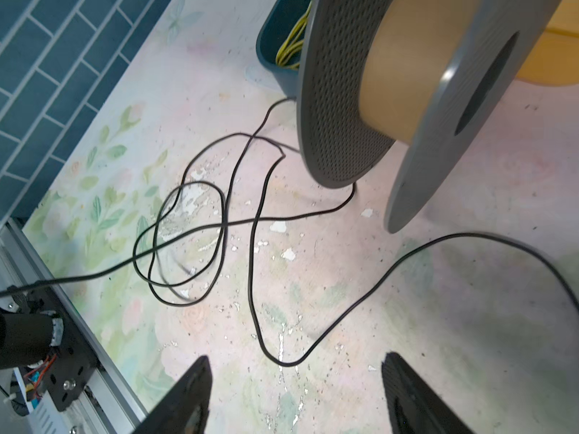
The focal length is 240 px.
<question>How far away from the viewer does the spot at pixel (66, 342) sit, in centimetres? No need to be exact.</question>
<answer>I'd say 34 cm.</answer>
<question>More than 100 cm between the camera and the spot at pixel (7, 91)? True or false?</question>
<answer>false</answer>
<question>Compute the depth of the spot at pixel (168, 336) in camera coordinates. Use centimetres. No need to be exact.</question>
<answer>29 cm.</answer>
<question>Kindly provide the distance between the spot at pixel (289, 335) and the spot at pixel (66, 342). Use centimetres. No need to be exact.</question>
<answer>I get 32 cm.</answer>
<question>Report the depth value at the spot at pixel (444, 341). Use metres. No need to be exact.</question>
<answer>Roughly 0.20 m from the viewpoint.</answer>
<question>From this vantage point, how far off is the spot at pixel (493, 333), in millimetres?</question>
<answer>Around 190 mm.</answer>
